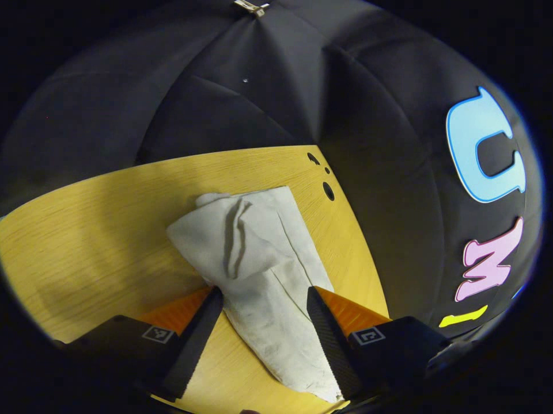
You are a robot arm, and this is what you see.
How far from the camera would you say the surface at (x=277, y=181) is? Report lengths in cm.
29 cm
i need the depth for the surface at (x=174, y=303)
Report lengths in cm.
9 cm
What's the as-the-crow-flies distance from the surface at (x=207, y=214) to the surface at (x=235, y=118)? Report lengths in cm.
47 cm
In this picture, how far from the camera is the surface at (x=378, y=197)? Report lengths in cm.
50 cm
From the camera, how far is the surface at (x=207, y=214)? Report lengths in cm.
15 cm
What depth does the camera see the surface at (x=235, y=118) at? Report lengths in cm.
49 cm
What's the camera depth reading for the surface at (x=243, y=172)? Report lengths in cm.
23 cm
